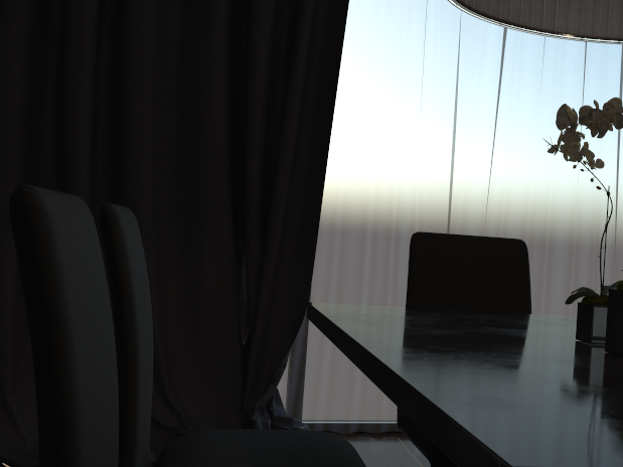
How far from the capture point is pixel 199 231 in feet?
12.8

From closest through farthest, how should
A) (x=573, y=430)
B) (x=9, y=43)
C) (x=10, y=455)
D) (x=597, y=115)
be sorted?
(x=573, y=430) < (x=597, y=115) < (x=10, y=455) < (x=9, y=43)

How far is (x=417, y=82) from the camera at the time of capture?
4216mm

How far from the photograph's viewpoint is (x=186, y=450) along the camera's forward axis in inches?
72.9

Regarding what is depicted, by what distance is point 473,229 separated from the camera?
14.2 feet

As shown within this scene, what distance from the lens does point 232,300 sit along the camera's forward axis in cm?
397

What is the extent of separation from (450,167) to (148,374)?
9.11 feet

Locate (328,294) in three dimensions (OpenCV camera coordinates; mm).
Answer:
(83, 285, 4169)

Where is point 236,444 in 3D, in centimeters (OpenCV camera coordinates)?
(-15, 44, 187)

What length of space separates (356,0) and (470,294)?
2.10 metres

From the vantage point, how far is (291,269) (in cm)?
404

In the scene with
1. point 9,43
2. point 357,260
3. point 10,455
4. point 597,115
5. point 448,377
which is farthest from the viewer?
point 357,260

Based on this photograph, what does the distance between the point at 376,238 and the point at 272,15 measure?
1.15 m

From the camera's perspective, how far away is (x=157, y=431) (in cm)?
375

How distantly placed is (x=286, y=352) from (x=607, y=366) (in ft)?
8.94

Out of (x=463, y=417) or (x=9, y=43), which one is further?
(x=9, y=43)

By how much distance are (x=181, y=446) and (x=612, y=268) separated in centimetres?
313

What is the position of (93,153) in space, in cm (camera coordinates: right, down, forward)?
(-91, -34, 381)

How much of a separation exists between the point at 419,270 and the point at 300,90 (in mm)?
1567

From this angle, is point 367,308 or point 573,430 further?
point 367,308

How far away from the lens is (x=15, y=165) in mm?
3634

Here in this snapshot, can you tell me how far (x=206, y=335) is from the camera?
12.9ft

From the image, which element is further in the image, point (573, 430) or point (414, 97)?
point (414, 97)
